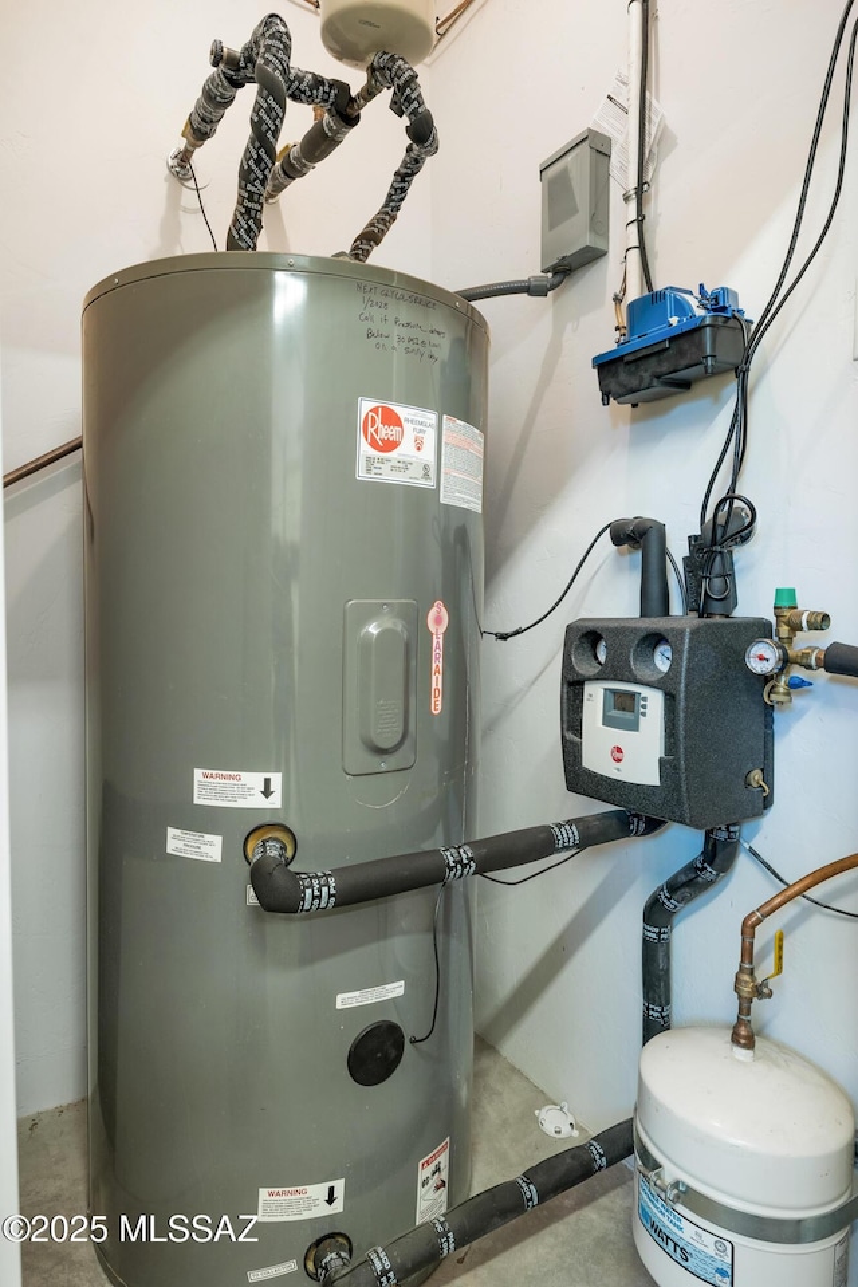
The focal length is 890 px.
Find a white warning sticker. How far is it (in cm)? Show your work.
Location: (461, 464)
Endpoints: (459, 420), (464, 508)
Span in pixels = sqrt((464 - 459)**2 + (508 - 420)**2) = 88 px
Physical span ~ 14.5 cm
Distance = focal length * physical span / span in pixels = 890 * 14.5 / 88 = 146.6 cm
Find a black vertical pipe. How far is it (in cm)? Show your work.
Location: (664, 920)
Endpoints: (645, 1043), (715, 829)
Span in pixels = sqrt((715 - 645)**2 + (1043 - 829)**2) = 225 px
Physical span ~ 39.3 cm
Distance = focal length * physical span / span in pixels = 890 * 39.3 / 225 = 155.5 cm
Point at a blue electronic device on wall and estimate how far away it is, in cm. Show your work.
Location: (673, 343)
Endpoints: (599, 385), (739, 307)
Span in pixels = sqrt((739 - 599)**2 + (385 - 307)**2) = 160 px
Physical span ~ 26.0 cm
Distance = focal length * physical span / span in pixels = 890 * 26.0 / 160 = 144.6 cm
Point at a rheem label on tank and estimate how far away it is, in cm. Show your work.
Location: (396, 443)
Endpoints: (361, 398), (431, 485)
Span in pixels = sqrt((431 - 361)**2 + (485 - 398)**2) = 112 px
Physical span ~ 16.9 cm
Distance = focal length * physical span / span in pixels = 890 * 16.9 / 112 = 134.3 cm
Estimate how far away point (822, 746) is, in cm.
135.1
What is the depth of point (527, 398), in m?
1.962
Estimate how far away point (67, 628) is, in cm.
186.9
